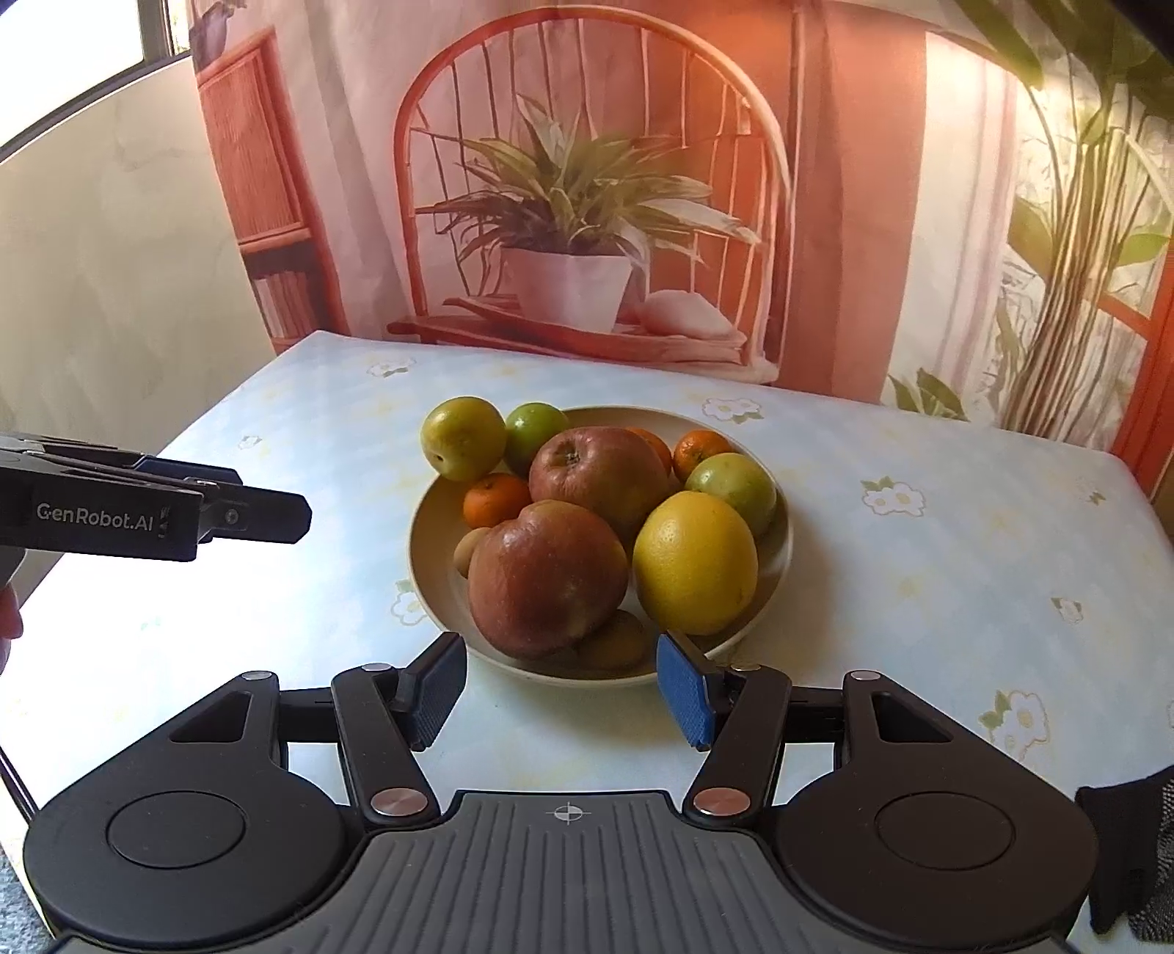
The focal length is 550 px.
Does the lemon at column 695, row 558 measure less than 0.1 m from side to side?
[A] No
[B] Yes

[B]

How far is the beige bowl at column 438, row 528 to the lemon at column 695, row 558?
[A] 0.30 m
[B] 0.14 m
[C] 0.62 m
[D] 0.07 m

[B]

